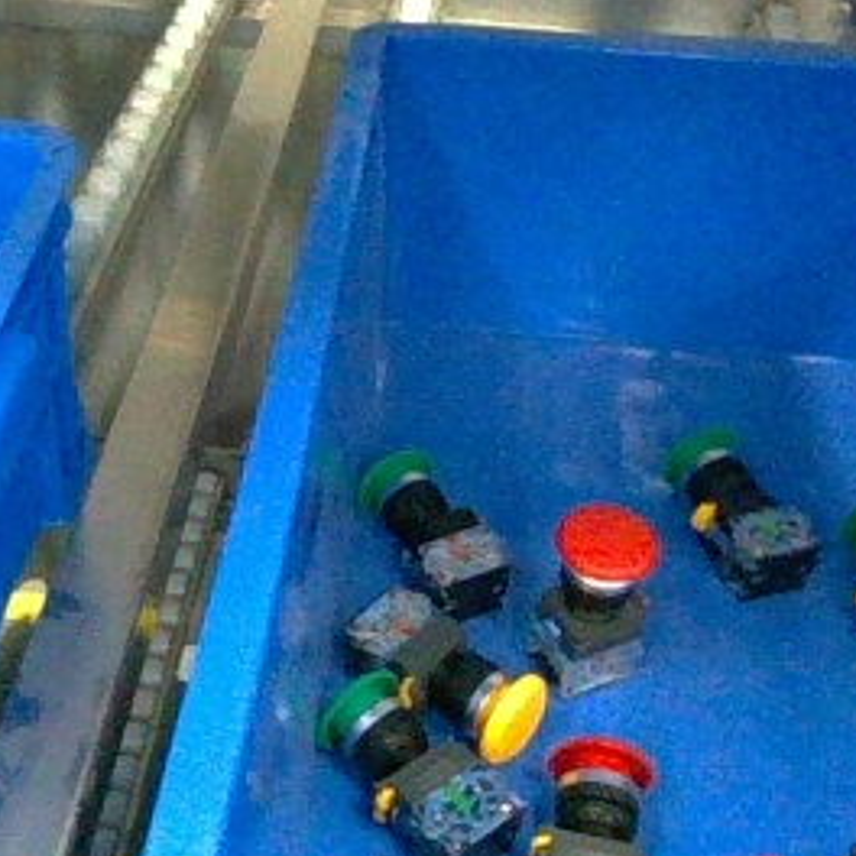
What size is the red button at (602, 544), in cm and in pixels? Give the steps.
Actual size ~ 4.4 cm
Edges: (556, 544), (659, 544)
Apparent size = 659 - 556 = 103 px
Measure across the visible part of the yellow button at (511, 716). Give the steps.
Actual size ~ 3.6 cm
Edges: (490, 759), (532, 675)
Apparent size = sqrt((532 - 490)**2 + (759 - 675)**2) = 94 px
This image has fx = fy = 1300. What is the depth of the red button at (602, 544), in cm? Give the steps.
Depth = focal length * actual size / apparent size = 1300 * 4.4 / 103 = 55.5 cm
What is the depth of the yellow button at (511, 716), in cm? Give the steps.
Depth = focal length * actual size / apparent size = 1300 * 3.6 / 94 = 49.8 cm
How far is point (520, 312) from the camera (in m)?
0.72
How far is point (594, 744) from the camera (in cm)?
47.5
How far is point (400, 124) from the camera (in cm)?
67.7
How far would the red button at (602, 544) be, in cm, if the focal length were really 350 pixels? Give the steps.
Depth = focal length * actual size / apparent size = 350 * 4.4 / 103 = 15.0 cm
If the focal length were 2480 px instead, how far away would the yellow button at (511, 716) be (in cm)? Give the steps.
Depth = focal length * actual size / apparent size = 2480 * 3.6 / 94 = 95.0 cm
